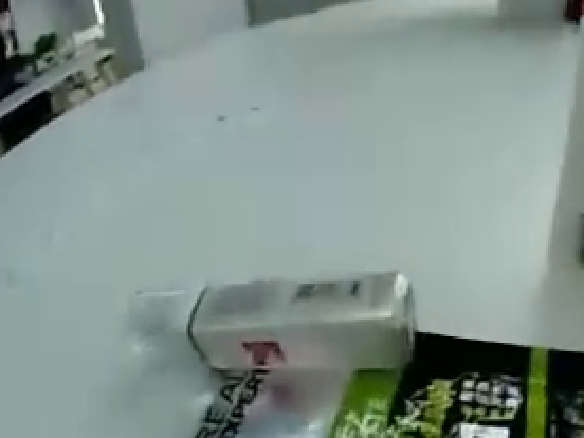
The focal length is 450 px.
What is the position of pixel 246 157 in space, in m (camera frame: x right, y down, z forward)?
(-0.037, -0.049, 0.354)

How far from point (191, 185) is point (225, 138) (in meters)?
0.081

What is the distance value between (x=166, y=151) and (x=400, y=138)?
0.222 meters

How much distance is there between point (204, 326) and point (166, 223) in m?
0.147

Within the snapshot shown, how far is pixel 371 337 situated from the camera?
0.150 metres

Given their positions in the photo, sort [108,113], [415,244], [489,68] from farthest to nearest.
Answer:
[108,113], [489,68], [415,244]

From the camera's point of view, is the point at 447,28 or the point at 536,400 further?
the point at 447,28

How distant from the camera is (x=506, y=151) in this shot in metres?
0.284

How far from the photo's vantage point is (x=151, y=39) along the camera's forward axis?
2305 mm

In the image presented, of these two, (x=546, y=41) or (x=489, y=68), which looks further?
(x=546, y=41)

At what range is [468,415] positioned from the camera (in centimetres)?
13.0

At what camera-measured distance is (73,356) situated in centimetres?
21.7

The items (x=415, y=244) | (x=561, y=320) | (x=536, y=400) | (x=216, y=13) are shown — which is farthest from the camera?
(x=216, y=13)

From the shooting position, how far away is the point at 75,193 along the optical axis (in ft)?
1.343

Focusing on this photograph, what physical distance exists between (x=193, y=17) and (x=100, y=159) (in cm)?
228.1

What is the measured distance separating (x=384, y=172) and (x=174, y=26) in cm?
247.8

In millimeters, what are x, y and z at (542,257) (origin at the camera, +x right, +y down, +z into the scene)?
(119, 15, 190)

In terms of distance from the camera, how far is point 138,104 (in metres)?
0.635

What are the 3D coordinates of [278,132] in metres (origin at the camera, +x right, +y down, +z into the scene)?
(-0.014, -0.074, 0.382)

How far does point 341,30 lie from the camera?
0.770 metres

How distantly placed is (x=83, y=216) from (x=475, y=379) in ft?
1.091

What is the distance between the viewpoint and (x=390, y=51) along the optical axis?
1.873ft
